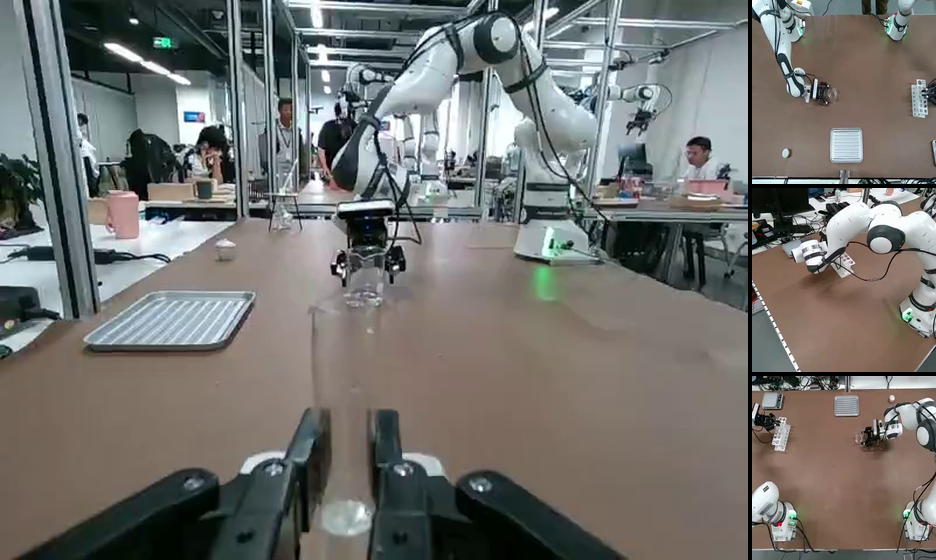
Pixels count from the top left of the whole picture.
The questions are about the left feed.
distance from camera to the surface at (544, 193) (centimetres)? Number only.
122.7

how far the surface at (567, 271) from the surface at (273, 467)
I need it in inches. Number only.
45.4

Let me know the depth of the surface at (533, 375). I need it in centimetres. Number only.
58.0

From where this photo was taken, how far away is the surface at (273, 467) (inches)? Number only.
4.3

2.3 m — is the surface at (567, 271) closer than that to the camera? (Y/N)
Y

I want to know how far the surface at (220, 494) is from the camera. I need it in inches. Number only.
4.2

